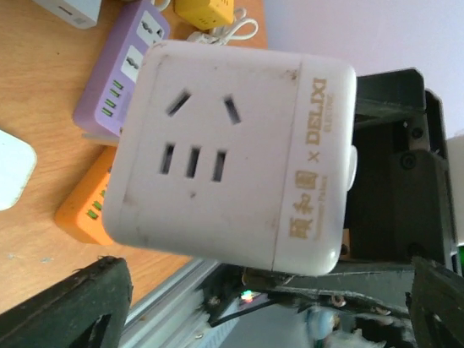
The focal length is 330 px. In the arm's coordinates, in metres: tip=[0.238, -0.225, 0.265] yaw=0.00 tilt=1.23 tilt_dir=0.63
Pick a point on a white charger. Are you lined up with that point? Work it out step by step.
White charger: at (235, 166)
Going straight down, the gripper lands: left of the image
Error right in the image ≈ -0.023 m (as if seen from straight overhead; perspective puts the point's pixel right of the landing spot)
Error up in the image ≈ 0.029 m
Image right, in the arm's axes = (cos(yaw), sin(yaw)) = (cos(0.00), sin(0.00)) = (1.000, 0.000)
Image up, in the arm's axes = (-sin(yaw), cos(yaw)) = (0.000, 1.000)
Move = error right * image right + error up * image up = -0.023 * (1.000, 0.000) + 0.029 * (0.000, 1.000) = (-0.023, 0.029) m
New position = tip + move = (0.238, -0.225) + (-0.023, 0.029) = (0.215, -0.196) m
Length of the move = sqrt((-0.023)^2 + 0.029^2) = 0.037 m
Lined up (within 0.02 m)? 0.037 >= 0.02, so no
